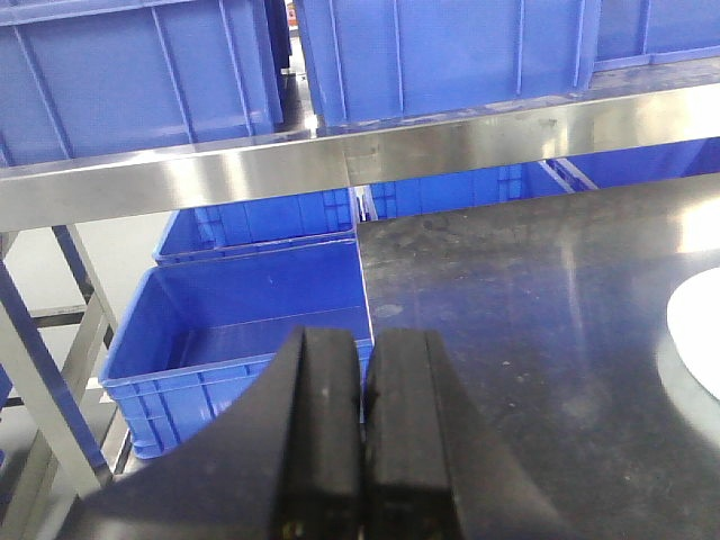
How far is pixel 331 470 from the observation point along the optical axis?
0.080 meters

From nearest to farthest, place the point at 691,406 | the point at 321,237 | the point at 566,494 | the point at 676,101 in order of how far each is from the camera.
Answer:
the point at 566,494
the point at 691,406
the point at 676,101
the point at 321,237

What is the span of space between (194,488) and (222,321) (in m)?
1.137

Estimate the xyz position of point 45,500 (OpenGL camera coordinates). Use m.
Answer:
(-0.610, -0.516, -1.137)

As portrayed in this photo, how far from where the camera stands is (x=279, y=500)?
0.066 m

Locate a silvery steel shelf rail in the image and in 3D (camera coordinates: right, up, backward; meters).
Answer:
(225, 173), at (-0.126, 0.076, -0.583)

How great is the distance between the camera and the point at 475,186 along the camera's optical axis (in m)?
1.301

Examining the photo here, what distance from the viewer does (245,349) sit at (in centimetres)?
109.9

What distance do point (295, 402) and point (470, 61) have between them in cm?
58.2

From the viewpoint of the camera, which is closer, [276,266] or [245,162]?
[245,162]

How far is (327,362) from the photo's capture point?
0.105 metres

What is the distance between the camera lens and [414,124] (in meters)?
0.579

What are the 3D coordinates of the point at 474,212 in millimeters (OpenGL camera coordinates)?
(139, 37, -603)

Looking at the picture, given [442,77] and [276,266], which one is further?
[276,266]

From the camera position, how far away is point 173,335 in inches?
43.49

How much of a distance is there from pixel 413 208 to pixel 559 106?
2.321 ft

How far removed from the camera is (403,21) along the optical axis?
0.581 metres

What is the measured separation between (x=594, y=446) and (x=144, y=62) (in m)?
0.524
